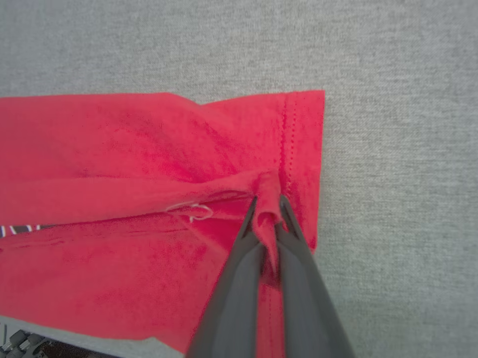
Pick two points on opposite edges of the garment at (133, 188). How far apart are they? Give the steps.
Physical span ~ 13.0 cm
Edges: (133, 94), (133, 338)
Apparent span = 338 - 94 = 244 px
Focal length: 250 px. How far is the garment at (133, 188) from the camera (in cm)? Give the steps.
Depth = focal length * physical span / apparent span = 250 * 13.0 / 244 = 13.3 cm
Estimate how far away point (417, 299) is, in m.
0.108
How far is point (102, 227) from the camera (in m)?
0.134
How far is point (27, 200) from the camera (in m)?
0.138
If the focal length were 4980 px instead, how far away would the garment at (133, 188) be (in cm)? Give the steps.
Depth = focal length * physical span / apparent span = 4980 * 13.0 / 244 = 265.3 cm
